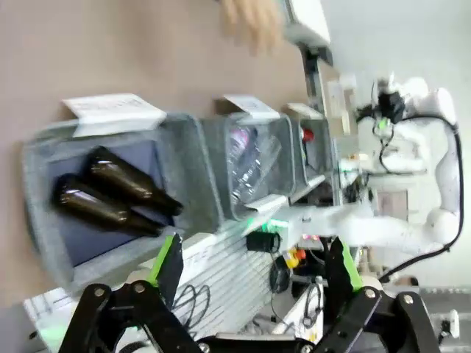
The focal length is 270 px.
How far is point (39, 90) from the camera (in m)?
0.319
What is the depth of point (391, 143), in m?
1.740
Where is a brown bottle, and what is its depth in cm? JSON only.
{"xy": [108, 172], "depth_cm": 36.3}
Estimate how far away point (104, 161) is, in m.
0.360
